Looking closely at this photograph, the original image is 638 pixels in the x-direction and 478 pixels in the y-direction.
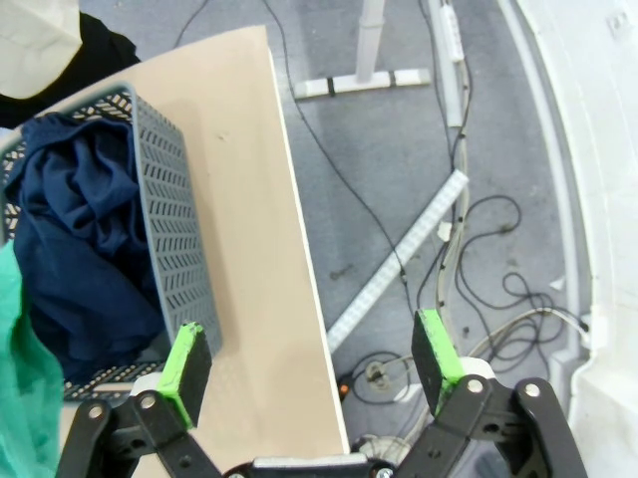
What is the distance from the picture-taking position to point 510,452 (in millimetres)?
83

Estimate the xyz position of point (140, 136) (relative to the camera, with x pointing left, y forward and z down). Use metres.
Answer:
(0.154, 0.276, -0.095)

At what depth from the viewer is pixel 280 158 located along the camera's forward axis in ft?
1.289

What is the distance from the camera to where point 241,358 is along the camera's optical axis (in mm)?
406

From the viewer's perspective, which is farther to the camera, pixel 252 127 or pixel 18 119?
pixel 18 119

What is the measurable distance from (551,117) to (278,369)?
4.579 ft

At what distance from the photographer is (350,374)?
4.301ft

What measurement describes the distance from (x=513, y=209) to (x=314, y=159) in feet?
2.525

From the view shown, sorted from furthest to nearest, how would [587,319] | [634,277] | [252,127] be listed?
1. [587,319]
2. [634,277]
3. [252,127]

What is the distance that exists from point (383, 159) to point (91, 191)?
1.115 metres

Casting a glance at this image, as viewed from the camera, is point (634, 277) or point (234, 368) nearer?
point (234, 368)

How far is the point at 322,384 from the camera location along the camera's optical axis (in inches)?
15.72

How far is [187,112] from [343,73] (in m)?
1.008

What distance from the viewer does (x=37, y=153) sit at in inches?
9.75

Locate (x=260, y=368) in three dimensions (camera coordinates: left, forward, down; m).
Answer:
(0.069, 0.404, 0.141)

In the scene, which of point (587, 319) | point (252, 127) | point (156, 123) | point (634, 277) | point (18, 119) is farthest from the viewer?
point (587, 319)

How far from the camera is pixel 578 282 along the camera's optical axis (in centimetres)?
118.8

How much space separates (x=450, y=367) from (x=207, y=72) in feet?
1.397

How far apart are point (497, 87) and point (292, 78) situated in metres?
0.802

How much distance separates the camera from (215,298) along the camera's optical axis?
0.405 meters

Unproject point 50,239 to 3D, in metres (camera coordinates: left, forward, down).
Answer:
(0.225, 0.245, -0.007)

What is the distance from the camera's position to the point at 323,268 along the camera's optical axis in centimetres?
128.6

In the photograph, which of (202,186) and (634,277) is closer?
(202,186)
